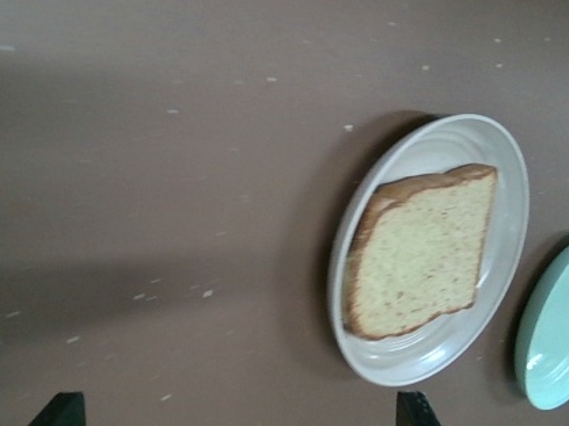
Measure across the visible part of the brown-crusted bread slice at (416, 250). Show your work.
Real size ≈ 11.4 cm
Edge pixels: (401, 334), (431, 174)
Size in the image = sqrt((431 - 401)^2 + (334 - 174)^2) = 163 px
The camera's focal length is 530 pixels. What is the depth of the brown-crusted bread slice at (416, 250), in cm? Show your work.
Distance from the camera = focal length * real size / size in the image = 530 * 11.4 / 163 = 37.1 cm
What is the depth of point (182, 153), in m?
0.260
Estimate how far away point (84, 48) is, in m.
0.221
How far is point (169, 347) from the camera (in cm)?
28.6
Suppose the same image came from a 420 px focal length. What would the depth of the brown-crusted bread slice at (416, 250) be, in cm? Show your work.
Distance from the camera = focal length * real size / size in the image = 420 * 11.4 / 163 = 29.4 cm
